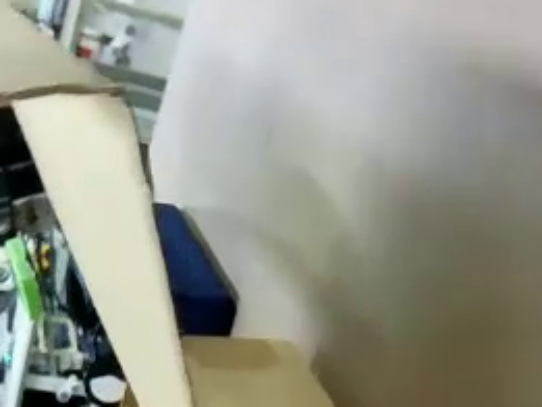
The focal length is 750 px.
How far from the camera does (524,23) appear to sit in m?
0.292

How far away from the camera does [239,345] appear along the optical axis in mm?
399

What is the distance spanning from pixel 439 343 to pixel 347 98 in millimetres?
169

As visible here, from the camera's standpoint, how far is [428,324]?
0.314 meters

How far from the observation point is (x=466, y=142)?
1.039ft

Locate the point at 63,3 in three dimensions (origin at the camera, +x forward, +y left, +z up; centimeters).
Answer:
(187.7, 52.6, 53.3)

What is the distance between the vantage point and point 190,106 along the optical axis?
72.4 centimetres

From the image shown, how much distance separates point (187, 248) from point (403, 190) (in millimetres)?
254

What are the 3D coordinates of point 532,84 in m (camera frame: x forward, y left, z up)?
(0.282, -0.101, 0.049)

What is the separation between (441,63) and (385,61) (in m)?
0.052

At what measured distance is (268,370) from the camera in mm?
380

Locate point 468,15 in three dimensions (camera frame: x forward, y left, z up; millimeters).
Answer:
(329, -89, 86)

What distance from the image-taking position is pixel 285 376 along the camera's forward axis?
37.6cm

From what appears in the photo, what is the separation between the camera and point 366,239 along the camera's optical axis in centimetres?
37.6

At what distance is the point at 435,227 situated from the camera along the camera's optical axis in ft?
1.062

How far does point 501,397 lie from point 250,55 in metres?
0.392
